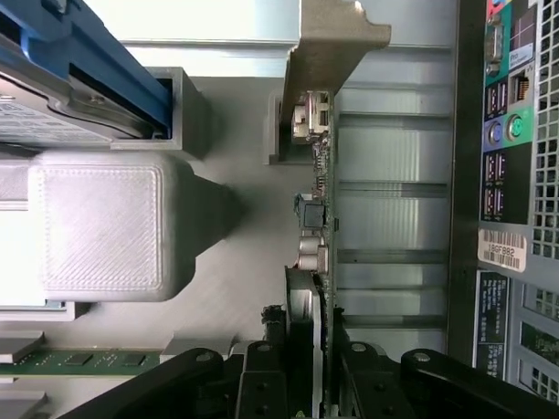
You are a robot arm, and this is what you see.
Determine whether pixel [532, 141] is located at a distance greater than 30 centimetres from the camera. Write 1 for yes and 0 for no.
0

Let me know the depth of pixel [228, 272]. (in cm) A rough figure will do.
21

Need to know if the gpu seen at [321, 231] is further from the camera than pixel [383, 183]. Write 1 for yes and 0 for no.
0

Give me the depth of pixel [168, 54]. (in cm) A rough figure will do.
21

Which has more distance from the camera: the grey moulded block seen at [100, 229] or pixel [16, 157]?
pixel [16, 157]

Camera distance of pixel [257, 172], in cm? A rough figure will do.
21

